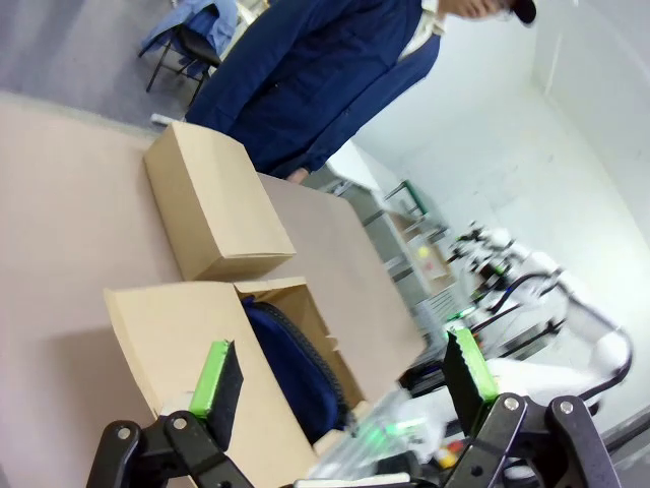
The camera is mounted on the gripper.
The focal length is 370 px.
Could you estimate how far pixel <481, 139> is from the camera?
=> 130.3 in
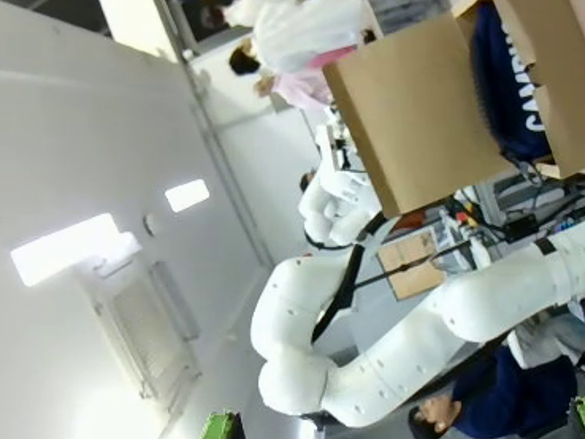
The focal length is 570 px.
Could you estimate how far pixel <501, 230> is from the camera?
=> 94.8 in
